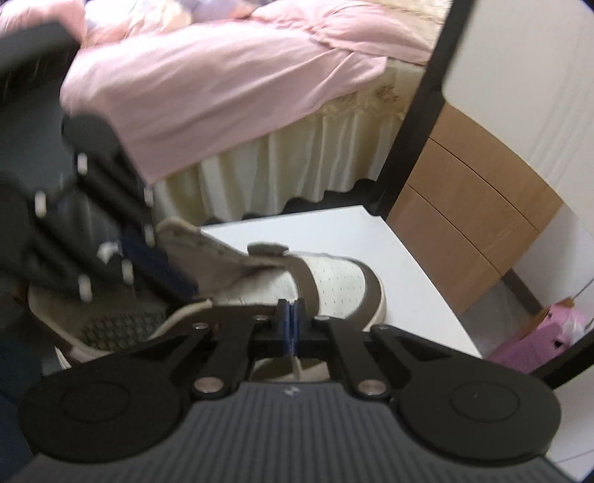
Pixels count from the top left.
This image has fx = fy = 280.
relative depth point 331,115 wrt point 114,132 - 444 mm
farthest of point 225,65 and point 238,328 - Point 225,65
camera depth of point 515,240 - 441 mm
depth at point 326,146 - 660 mm
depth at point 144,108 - 376 mm
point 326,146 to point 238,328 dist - 635 mm
